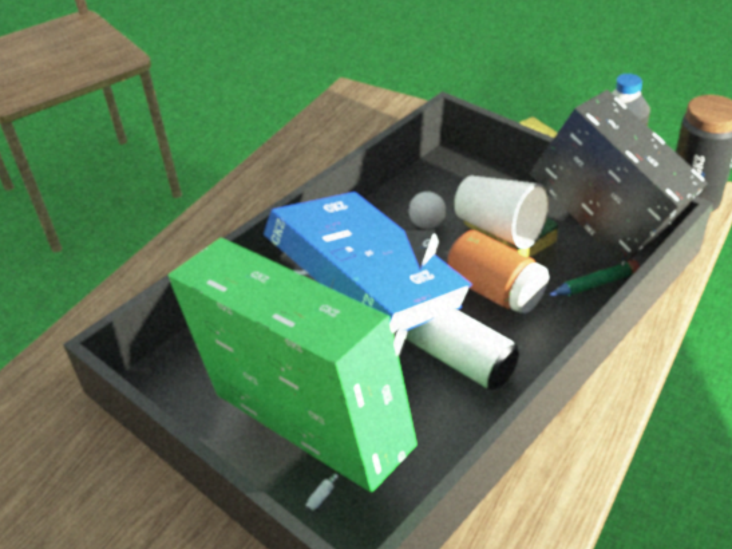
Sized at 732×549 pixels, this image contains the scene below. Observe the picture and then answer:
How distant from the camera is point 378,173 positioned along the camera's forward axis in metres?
1.128

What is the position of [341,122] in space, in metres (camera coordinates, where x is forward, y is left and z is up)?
(1.271, 0.035, 0.225)

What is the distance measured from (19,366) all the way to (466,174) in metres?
0.594

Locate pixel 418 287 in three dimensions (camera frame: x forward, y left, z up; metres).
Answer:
(0.872, -0.053, -0.013)

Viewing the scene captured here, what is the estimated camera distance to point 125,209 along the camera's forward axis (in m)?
2.630

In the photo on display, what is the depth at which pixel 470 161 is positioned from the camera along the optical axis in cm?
117.6

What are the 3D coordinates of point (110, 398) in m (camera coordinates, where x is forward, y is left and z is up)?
(0.861, 0.249, -0.121)

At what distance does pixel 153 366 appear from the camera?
0.939 meters

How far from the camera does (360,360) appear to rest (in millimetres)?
657

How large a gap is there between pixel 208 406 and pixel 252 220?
22.4 cm

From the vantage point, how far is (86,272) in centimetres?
243.2

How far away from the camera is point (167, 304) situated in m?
0.942

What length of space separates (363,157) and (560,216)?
26.1 centimetres

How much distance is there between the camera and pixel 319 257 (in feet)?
2.862

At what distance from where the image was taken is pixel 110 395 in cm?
85.5

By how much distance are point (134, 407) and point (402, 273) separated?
0.288 meters

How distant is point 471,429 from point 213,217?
467 millimetres

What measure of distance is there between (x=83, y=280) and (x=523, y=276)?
176.0 cm
